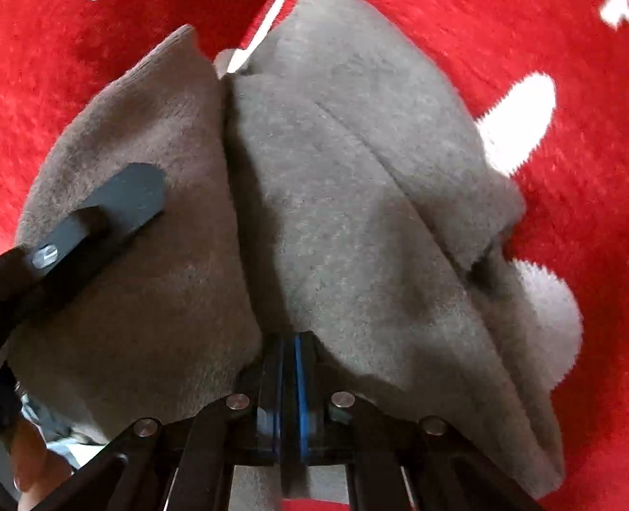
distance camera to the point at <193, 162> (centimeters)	11.5
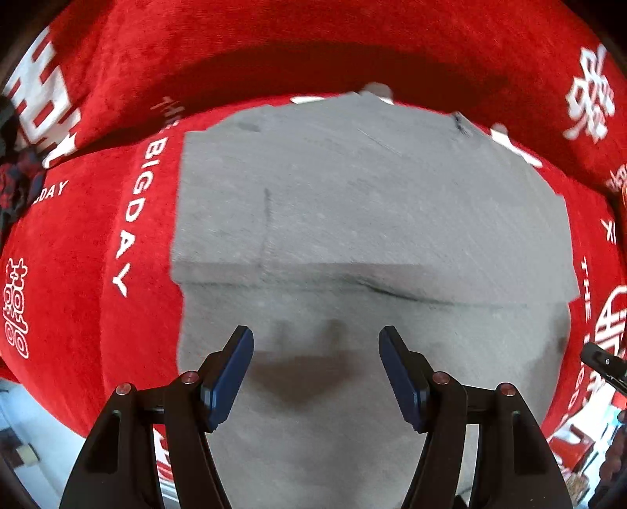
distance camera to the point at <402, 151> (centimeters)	20.8
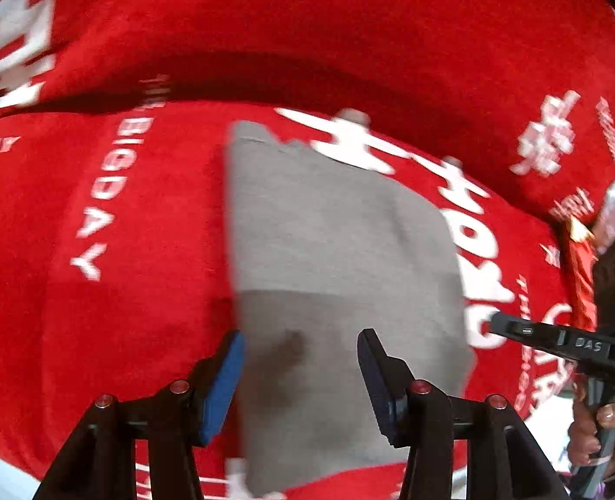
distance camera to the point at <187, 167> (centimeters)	23.9
